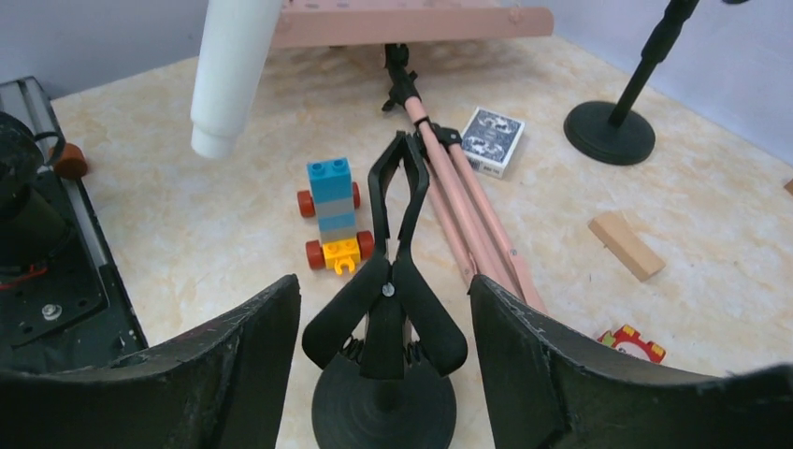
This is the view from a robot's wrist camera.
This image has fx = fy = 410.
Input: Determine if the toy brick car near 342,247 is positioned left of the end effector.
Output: yes
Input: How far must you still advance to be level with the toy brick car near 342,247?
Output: 14.2 cm
